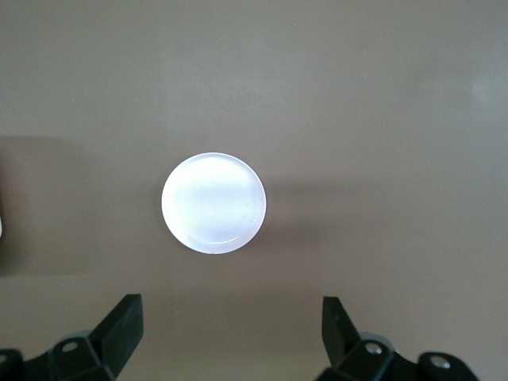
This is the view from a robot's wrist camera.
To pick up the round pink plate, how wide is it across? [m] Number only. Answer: 0.187
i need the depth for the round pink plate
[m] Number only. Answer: 0.563
